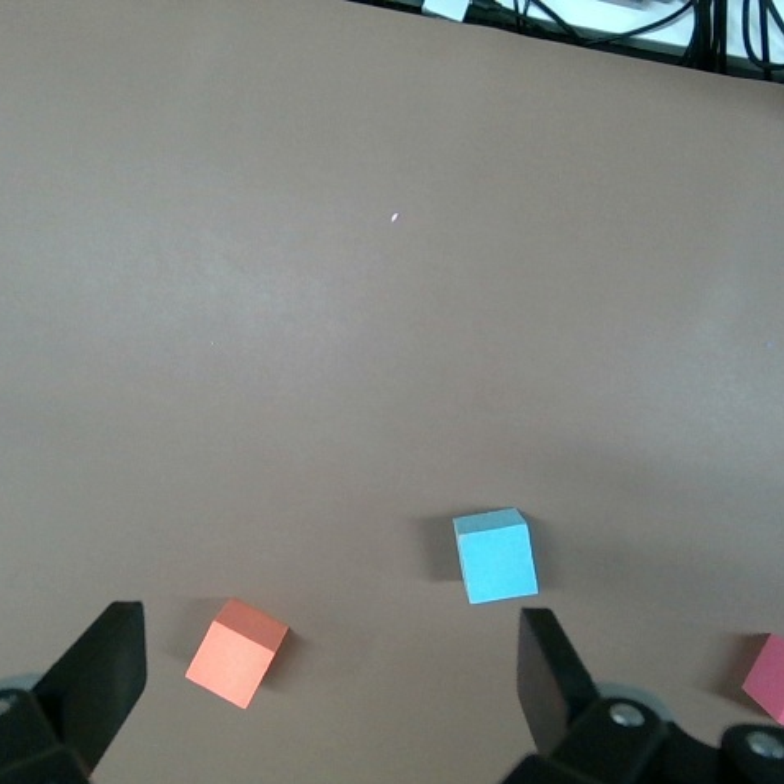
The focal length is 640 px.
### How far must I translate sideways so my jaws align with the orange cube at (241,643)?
left by 10.5cm

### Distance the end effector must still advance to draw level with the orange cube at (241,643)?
37.7cm

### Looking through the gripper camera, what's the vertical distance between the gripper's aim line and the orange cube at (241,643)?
down by 18.5cm

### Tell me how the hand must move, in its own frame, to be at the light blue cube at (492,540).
right by 11.1cm, then down by 8.8cm, then forward by 36.5cm

